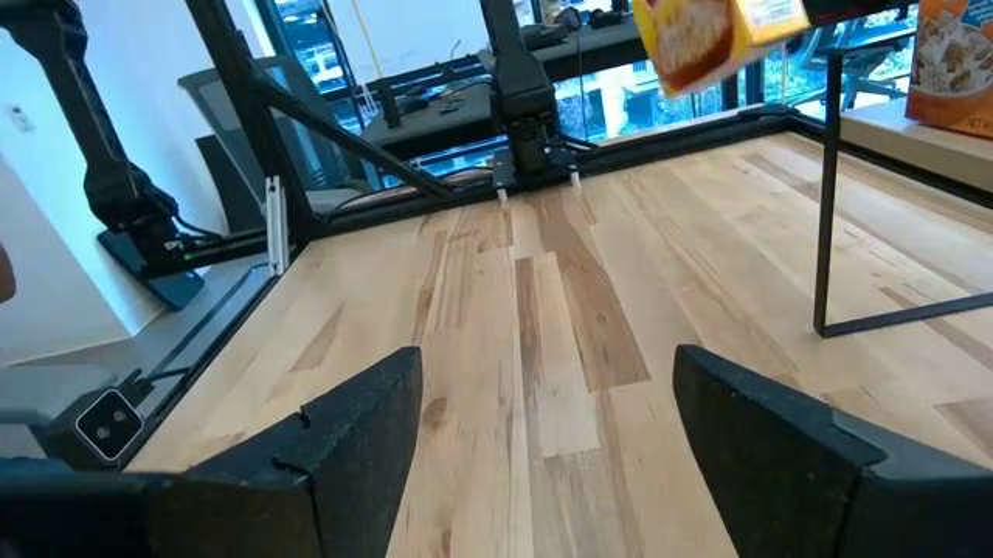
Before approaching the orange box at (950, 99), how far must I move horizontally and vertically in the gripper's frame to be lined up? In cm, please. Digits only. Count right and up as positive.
17.6, 5.3
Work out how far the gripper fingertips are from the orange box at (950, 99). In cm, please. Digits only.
22.4
